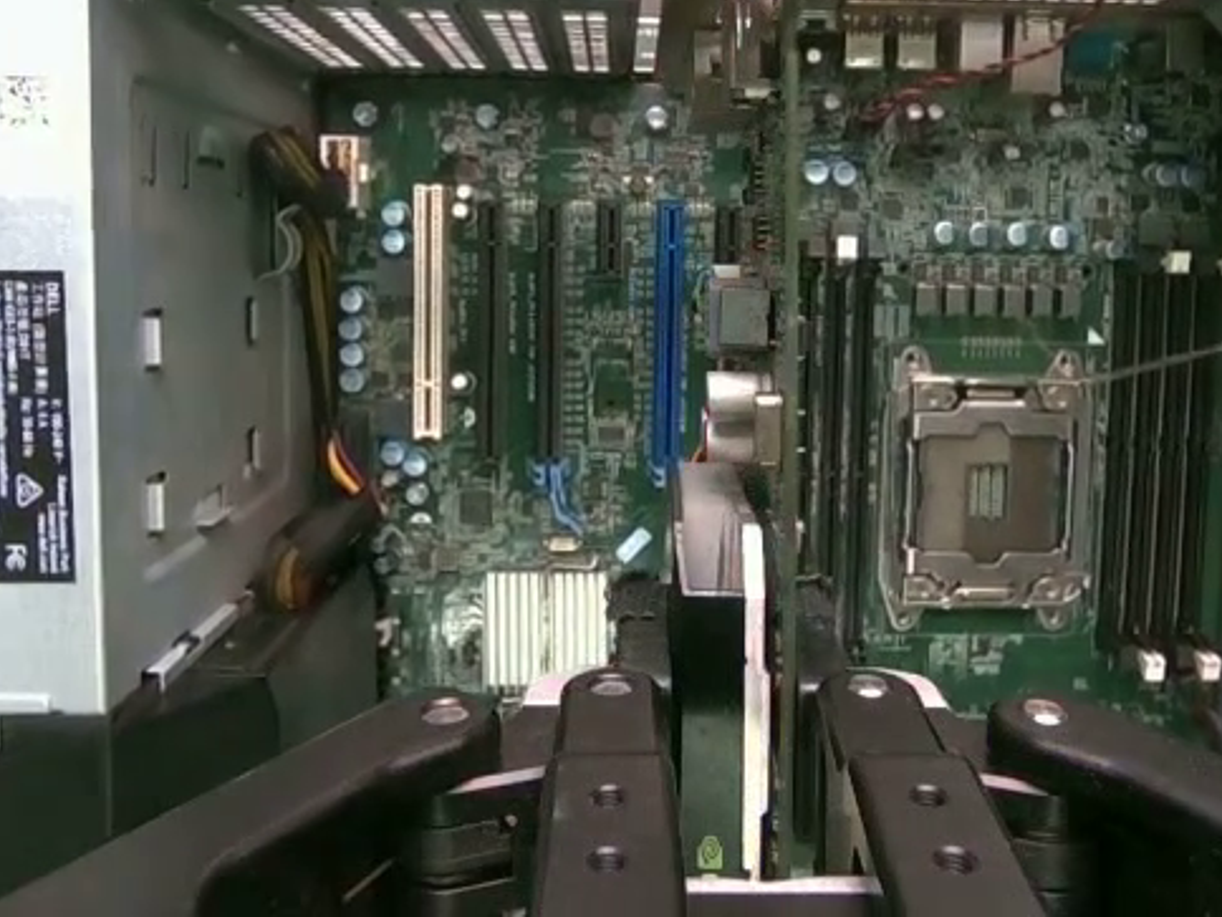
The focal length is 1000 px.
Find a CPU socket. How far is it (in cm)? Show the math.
Position in the image: (985, 455)
Edge pixels: (984, 606), (988, 376)
Size in the image = √((988 − 984)² + (606 − 376)²) = 230 px
Real size ≈ 8.3 cm
Distance from the camera = focal length × real size ÷ size in the image = 1000 × 8.3 ÷ 230 = 36.1 cm
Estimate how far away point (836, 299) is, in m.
0.349
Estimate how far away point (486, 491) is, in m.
0.349
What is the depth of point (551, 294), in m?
0.347
